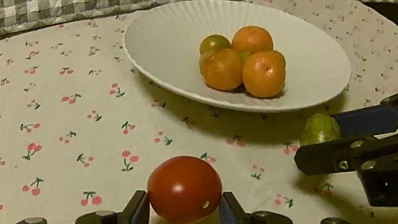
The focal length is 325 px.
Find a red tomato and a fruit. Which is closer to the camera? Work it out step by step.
Red tomato: at (184, 191), depth ≈ 14.2 cm
Fruit: at (319, 128), depth ≈ 18.8 cm
Compare the depths: 14.2 < 18.8
Closer to the camera: red tomato
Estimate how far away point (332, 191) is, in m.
0.208
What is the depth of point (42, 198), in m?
0.194
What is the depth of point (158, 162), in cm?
22.3
